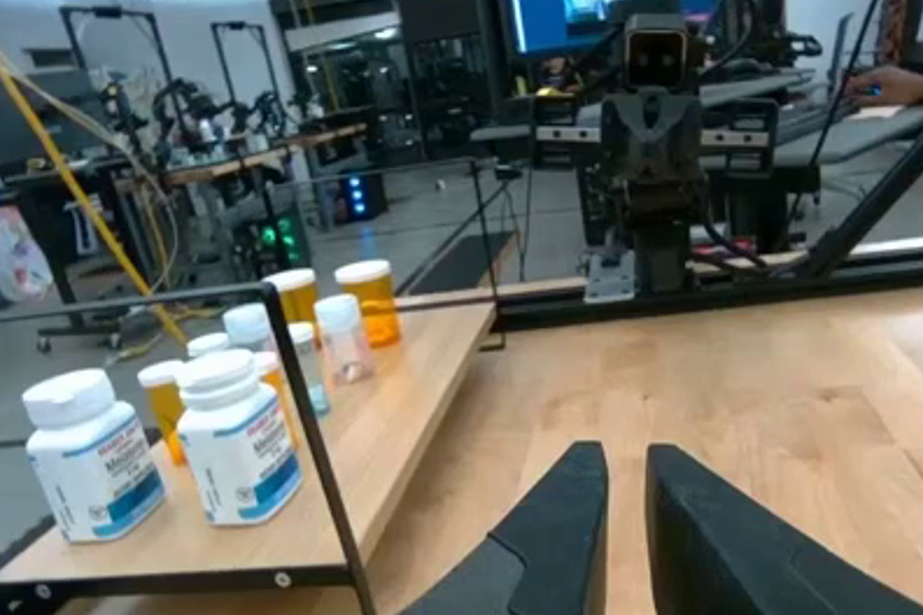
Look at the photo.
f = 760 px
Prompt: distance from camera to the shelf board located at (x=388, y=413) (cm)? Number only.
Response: 50.6

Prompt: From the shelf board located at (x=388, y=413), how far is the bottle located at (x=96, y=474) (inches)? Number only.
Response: 6.9

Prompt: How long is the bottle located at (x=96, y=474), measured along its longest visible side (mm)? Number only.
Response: 90

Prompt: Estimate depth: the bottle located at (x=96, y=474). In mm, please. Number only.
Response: 382

